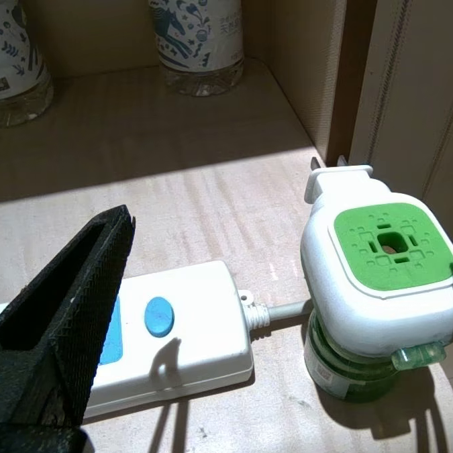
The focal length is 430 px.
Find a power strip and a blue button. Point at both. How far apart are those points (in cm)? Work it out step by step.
Power strip: pixel (176, 354), depth ≈ 18.4 cm
Blue button: pixel (158, 311), depth ≈ 19.4 cm
Difference across the image ≈ 2.0 cm
Depth difference = 19.4 − 18.4 = 1.0 cm
Distance = √(difference across the image² + depth difference²) = √(2.0² + 1.0²) = 2.2 cm
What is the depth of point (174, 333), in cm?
19.0
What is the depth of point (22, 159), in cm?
31.1
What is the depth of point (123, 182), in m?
0.294
